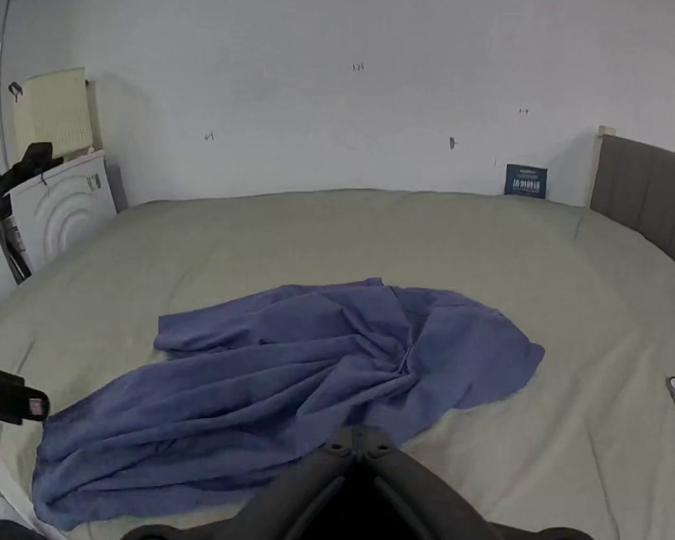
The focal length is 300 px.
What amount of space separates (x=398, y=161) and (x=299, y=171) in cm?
38.5

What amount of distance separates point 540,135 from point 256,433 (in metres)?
1.249

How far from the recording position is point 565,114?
0.815 m

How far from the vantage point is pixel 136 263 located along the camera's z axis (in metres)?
0.640

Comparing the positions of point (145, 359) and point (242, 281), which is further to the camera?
point (242, 281)

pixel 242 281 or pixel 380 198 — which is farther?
pixel 380 198

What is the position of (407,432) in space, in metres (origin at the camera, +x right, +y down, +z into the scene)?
(0.063, 0.148, 0.241)

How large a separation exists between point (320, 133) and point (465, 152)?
54.3cm

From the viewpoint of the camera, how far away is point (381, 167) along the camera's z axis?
1.084 m

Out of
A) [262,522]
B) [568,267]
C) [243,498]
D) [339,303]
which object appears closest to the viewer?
[262,522]

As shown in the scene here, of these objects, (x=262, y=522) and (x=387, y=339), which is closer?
(x=262, y=522)

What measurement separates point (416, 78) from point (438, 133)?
21.9cm

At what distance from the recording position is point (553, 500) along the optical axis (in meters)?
0.156

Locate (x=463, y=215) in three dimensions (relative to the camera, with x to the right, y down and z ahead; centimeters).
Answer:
(34.1, -15.4, 76.2)

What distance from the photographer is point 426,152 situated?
40.31 inches

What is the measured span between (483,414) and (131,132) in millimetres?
1722

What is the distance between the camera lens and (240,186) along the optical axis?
1222 millimetres

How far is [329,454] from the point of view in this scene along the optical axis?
0.082 m

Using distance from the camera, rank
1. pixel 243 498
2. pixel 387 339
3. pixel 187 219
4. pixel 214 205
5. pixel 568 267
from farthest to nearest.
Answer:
pixel 214 205, pixel 187 219, pixel 568 267, pixel 387 339, pixel 243 498

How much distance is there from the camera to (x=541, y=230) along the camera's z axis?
64.4 cm

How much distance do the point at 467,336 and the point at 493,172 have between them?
945mm

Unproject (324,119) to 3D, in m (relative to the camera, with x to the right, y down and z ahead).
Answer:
(-0.057, -0.564, 1.037)

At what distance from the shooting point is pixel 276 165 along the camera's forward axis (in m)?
1.152
